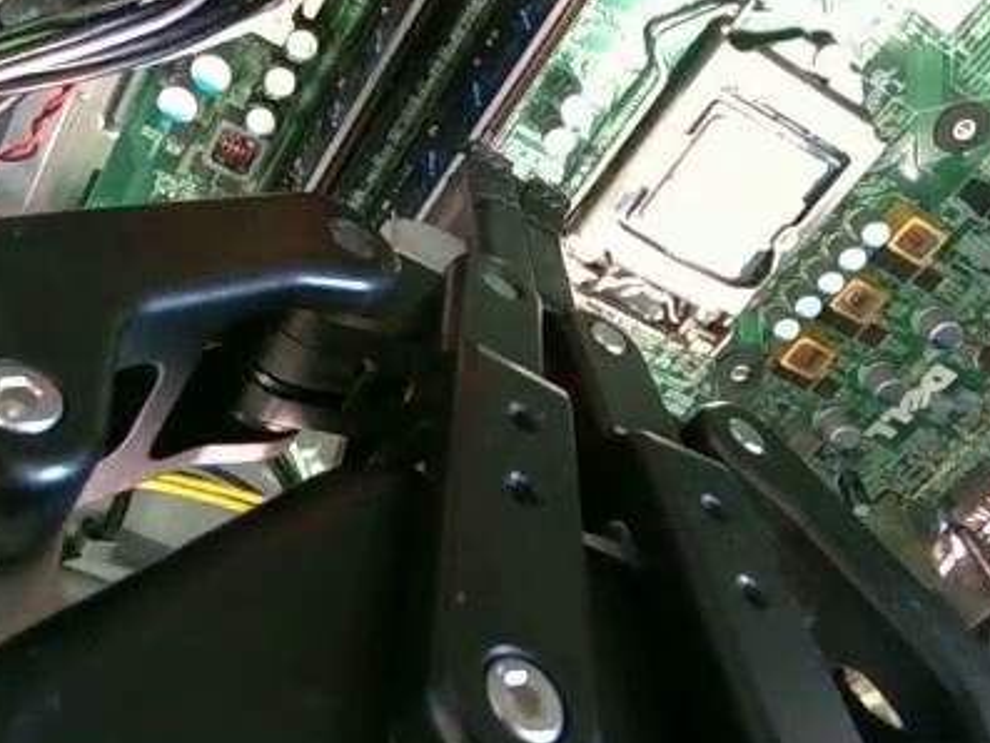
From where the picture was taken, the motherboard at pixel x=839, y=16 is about 19.6 centimeters away.
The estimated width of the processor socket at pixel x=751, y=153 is 6.3 centimeters.
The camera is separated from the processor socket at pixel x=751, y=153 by 20.6 centimeters.
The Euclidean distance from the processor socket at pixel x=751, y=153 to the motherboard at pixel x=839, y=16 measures 3.1 centimeters.
